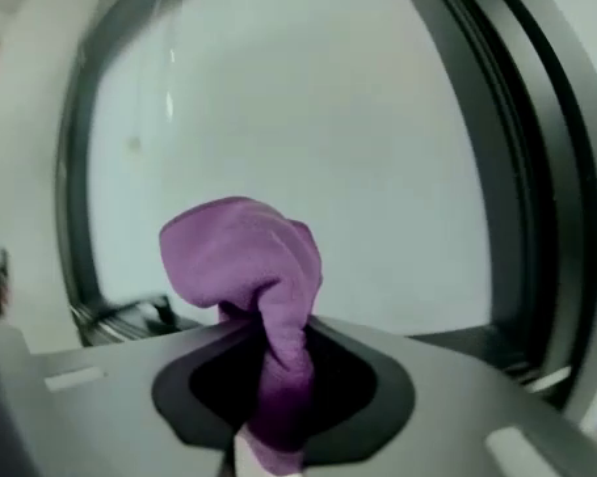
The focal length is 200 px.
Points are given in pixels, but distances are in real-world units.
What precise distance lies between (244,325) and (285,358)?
0.082ft

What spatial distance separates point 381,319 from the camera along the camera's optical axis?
21.0 centimetres

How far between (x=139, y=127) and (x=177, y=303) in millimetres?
326

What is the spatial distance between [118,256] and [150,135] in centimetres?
26.4

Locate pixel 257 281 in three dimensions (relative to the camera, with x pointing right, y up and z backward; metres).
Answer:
(-0.018, -0.020, -0.089)

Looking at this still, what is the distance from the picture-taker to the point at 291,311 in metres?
0.091

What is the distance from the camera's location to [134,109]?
26.7cm

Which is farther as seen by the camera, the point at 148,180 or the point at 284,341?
the point at 148,180

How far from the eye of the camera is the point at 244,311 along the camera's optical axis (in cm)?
9.7

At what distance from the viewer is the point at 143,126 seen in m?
0.263

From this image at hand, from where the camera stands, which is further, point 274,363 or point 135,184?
point 135,184

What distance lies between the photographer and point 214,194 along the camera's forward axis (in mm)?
238

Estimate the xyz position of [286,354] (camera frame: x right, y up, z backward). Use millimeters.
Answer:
(-5, -56, -89)

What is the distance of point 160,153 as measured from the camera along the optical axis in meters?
0.257

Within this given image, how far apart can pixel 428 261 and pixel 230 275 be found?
194mm

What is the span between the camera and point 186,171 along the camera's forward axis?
0.807ft

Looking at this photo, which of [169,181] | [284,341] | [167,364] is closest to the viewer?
[167,364]

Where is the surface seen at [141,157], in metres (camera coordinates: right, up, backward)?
(-0.279, 0.138, -0.274)

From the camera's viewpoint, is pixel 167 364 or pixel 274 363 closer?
pixel 167 364

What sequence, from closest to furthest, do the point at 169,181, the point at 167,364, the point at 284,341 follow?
the point at 167,364 < the point at 284,341 < the point at 169,181

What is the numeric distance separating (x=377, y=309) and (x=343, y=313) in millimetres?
38

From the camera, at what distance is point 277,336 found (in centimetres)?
9.0
